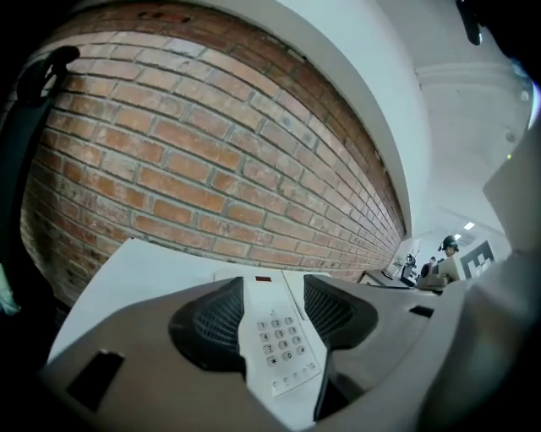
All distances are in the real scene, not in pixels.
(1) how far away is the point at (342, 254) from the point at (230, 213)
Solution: Approx. 67.3 cm
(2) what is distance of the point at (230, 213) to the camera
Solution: Approx. 34.5 cm
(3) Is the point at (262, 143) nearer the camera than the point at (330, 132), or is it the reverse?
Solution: The point at (262, 143)
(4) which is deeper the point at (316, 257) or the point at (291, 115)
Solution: The point at (316, 257)
